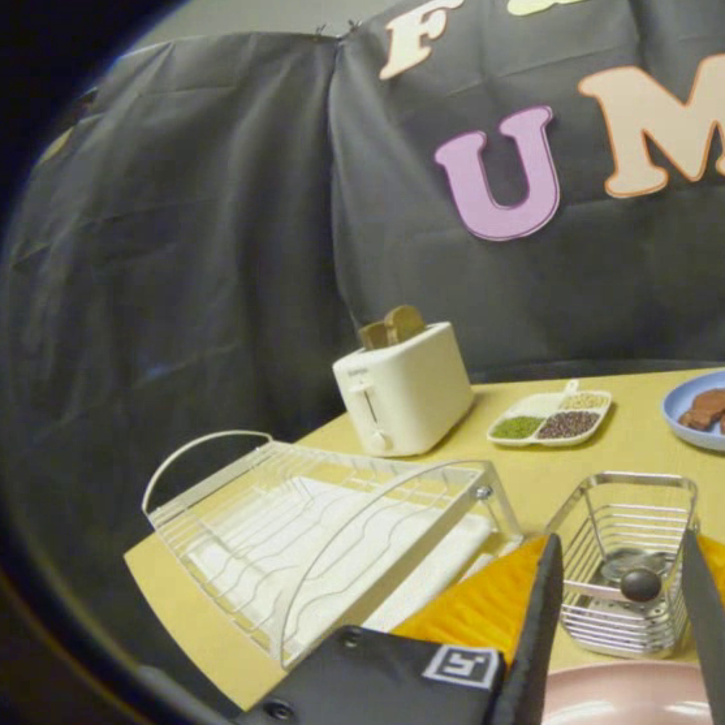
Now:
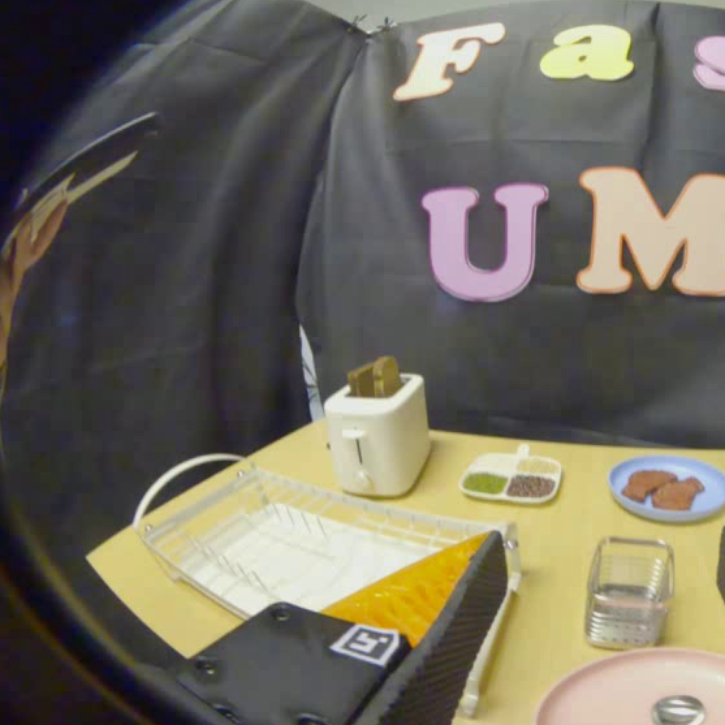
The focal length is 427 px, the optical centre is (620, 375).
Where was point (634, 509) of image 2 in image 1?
[693, 439]
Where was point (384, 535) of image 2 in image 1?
[389, 494]
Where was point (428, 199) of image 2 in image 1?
[440, 154]
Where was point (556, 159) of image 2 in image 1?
[552, 81]
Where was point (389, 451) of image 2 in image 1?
[401, 401]
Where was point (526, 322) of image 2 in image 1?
[569, 250]
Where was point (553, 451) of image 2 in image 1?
[608, 383]
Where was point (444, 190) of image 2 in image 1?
[452, 141]
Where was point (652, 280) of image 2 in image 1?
[692, 171]
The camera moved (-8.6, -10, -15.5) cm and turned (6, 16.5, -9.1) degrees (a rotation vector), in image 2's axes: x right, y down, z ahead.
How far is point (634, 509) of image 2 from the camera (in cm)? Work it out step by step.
Same point in image 1: (693, 439)
Lens distortion: too large to triangulate
Estimated depth ≈ 60.9 cm
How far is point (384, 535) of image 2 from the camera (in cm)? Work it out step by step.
Same point in image 1: (389, 494)
Lens distortion: too large to triangulate
Estimated depth ≈ 46.9 cm
